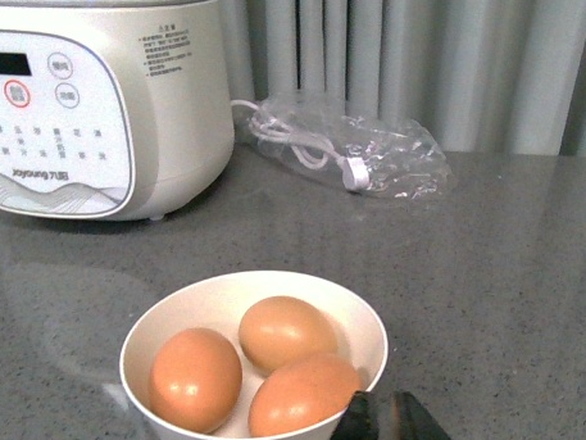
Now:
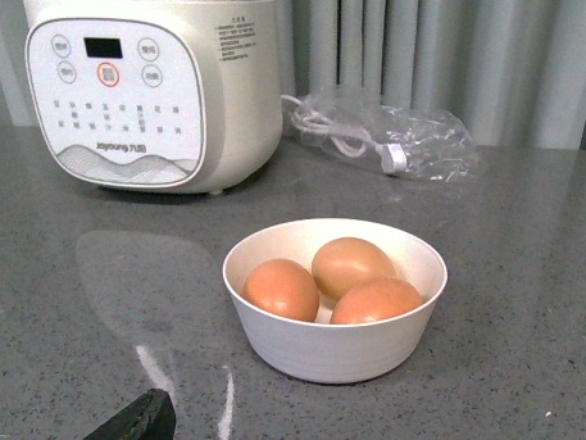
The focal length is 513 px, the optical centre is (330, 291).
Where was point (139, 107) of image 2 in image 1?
[56, 130]
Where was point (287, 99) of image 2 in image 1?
[242, 104]
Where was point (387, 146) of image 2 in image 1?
[348, 161]
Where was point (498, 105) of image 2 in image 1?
[472, 108]
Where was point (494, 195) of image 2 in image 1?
[463, 215]
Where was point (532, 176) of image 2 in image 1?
[507, 189]
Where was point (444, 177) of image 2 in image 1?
[410, 194]
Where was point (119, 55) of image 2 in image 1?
[28, 72]
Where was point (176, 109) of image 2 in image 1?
[98, 133]
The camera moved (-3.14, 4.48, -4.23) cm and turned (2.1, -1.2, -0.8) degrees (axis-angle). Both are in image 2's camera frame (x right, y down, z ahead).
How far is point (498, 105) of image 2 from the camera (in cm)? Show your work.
In image 1: (472, 108)
Lens distortion: small
Corrected for the turn = (472, 108) rotated by (-2.1, 1.2, 0.8) degrees = (484, 130)
Disparity in y = 130 - 105 = 25 px
Pixels from centre = 130 - 291 = -161 px
Depth = (focal length * move down - pixels from centre * move ahead) / disparity = (513 * 4.48 - (-161) * (-4.23)) / 25 = (2298.24 - 681.03) / 25 = 1617.21 / 25 = 64.7 cm
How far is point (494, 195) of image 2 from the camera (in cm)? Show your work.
In image 1: (463, 215)
Lens distortion: small
Corrected for the turn = (463, 215) rotated by (-2.1, 1.2, 0.8) degrees = (475, 236)
Disparity in y = 236 - 195 = 41 px
Pixels from centre = 236 - 291 = -55 px
Depth = (focal length * move down - pixels from centre * move ahead) / disparity = (513 * 4.48 - (-55) * (-4.23)) / 41 = (2298.24 - 232.65) / 41 = 2065.59 / 41 = 50.4 cm
